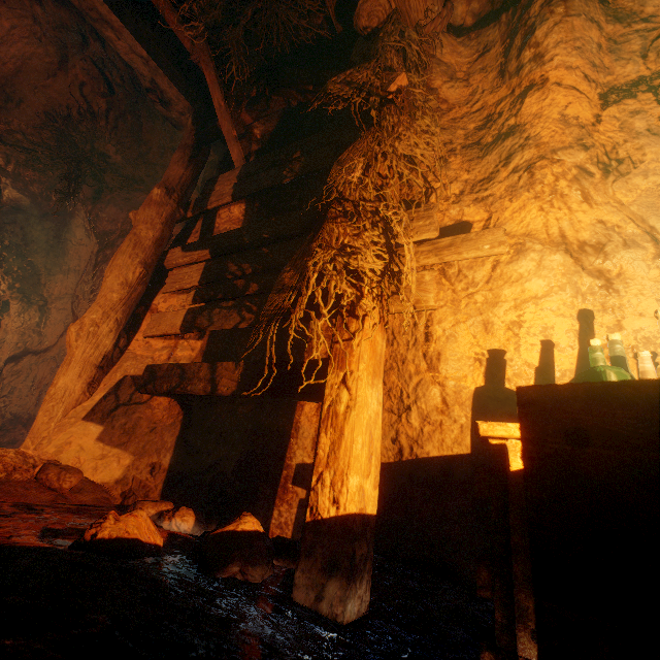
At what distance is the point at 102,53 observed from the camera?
423 cm

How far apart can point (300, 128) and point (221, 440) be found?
3362mm

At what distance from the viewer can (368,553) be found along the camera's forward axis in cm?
129

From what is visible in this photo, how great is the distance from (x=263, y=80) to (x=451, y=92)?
70.7 inches

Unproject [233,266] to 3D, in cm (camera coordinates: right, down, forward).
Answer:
(-83, -55, 285)

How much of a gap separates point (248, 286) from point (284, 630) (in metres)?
2.16

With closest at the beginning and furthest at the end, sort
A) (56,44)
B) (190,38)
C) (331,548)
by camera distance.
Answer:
(331,548)
(190,38)
(56,44)

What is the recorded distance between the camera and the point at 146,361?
296cm

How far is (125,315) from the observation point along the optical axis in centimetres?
311

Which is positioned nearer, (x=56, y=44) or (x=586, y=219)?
(x=586, y=219)

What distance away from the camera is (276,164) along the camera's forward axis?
3281 millimetres

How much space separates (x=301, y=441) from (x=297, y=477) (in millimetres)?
235

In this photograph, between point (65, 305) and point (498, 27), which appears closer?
point (498, 27)

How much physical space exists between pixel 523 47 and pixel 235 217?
276 centimetres

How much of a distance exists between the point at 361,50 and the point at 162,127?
362 centimetres

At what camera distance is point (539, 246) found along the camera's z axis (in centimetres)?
188

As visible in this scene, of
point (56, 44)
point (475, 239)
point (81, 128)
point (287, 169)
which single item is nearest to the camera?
point (475, 239)

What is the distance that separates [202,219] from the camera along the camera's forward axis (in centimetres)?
385

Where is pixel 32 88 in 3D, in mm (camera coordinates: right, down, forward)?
(-3754, -3051, 4164)

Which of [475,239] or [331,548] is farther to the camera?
[475,239]

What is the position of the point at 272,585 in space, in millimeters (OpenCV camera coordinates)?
(-221, 983, 1271)

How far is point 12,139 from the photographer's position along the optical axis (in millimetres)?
4609

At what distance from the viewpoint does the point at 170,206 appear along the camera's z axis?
3582mm
